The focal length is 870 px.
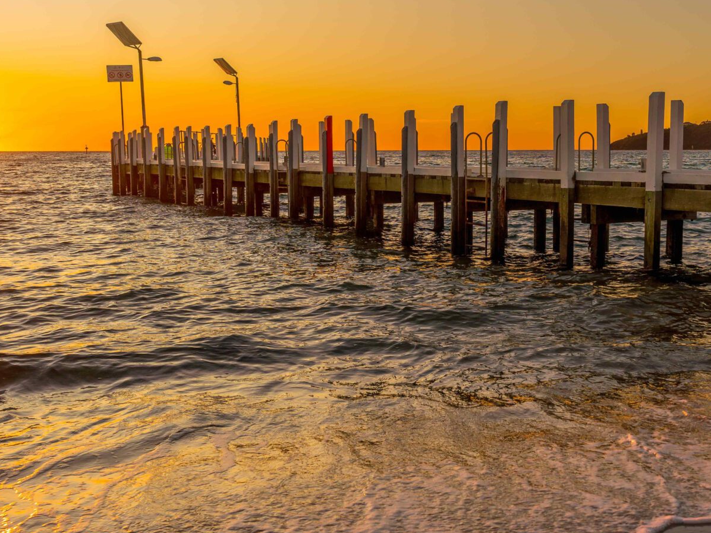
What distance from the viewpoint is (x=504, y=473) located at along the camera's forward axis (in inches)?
213

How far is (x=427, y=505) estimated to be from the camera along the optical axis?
494cm

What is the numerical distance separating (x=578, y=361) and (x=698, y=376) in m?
1.37

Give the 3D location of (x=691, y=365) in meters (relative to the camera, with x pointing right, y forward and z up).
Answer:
(3.43, 8.54, -1.02)

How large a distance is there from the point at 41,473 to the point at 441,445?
2.68 metres

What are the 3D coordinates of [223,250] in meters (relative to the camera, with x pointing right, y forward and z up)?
(-3.26, 22.69, 0.40)

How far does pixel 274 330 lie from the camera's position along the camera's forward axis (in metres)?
12.0

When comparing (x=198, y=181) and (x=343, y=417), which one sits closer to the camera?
(x=343, y=417)

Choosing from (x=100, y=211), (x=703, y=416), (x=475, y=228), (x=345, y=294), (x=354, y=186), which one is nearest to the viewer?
(x=703, y=416)

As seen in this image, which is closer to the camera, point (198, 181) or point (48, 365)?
point (48, 365)

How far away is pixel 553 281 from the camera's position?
15.4 m

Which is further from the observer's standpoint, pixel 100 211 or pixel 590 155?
pixel 590 155

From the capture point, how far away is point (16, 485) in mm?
5839

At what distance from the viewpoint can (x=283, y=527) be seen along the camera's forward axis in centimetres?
475

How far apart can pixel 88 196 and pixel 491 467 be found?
50.8 metres

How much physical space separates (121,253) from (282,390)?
15365mm

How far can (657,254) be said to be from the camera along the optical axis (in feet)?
47.0

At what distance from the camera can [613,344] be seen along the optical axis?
983 centimetres

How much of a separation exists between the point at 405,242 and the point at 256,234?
23.1 feet

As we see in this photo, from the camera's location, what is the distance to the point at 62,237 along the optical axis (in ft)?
90.3

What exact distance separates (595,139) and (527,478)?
12041mm

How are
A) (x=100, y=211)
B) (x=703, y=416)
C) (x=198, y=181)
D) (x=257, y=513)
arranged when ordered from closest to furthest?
1. (x=257, y=513)
2. (x=703, y=416)
3. (x=100, y=211)
4. (x=198, y=181)

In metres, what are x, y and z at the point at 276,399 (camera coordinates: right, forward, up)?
(-0.69, 8.01, -1.20)
